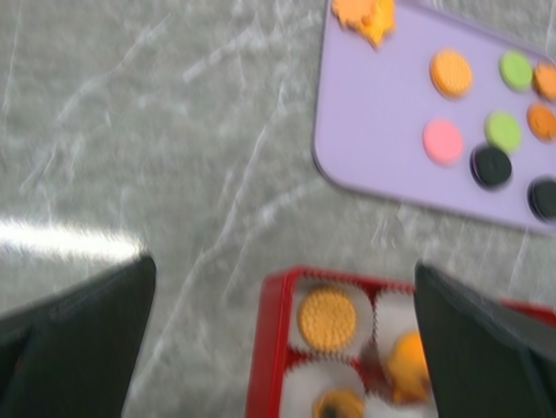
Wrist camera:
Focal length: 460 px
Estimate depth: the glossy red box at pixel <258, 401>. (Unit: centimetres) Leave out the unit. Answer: 31.4
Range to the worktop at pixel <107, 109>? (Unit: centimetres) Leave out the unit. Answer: 35.3
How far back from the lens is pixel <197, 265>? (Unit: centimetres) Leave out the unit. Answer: 34.9
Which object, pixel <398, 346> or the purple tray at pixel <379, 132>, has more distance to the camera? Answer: purple tray at pixel <379, 132>
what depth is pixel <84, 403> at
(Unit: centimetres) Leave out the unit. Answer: 10.4
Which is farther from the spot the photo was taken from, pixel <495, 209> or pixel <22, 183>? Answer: pixel <495, 209>
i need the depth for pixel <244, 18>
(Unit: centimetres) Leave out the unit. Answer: 41.0
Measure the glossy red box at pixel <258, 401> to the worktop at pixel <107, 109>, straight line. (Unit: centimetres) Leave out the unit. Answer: 24.3
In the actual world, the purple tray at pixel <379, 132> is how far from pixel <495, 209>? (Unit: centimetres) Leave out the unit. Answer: 15.0
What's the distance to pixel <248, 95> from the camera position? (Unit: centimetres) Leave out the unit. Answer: 39.5
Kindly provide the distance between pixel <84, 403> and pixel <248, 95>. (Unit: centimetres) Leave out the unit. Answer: 32.4
